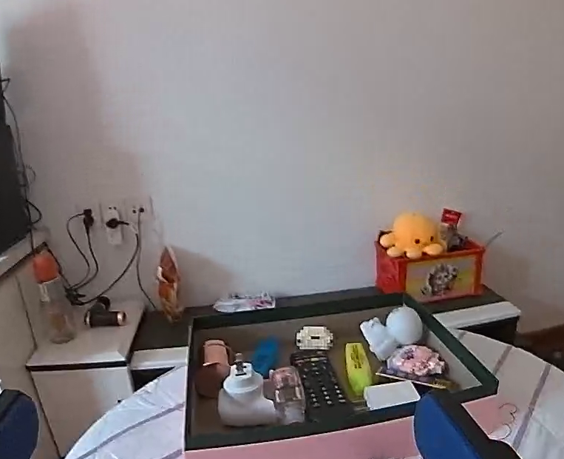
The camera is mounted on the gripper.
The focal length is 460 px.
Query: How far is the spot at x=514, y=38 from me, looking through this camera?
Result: Approx. 1.48 m.
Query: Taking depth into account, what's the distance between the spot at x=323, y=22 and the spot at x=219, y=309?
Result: Approx. 0.99 m.
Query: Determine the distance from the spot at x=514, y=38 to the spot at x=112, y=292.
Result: Approx. 1.75 m.
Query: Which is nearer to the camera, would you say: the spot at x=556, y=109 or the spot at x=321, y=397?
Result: The spot at x=321, y=397.
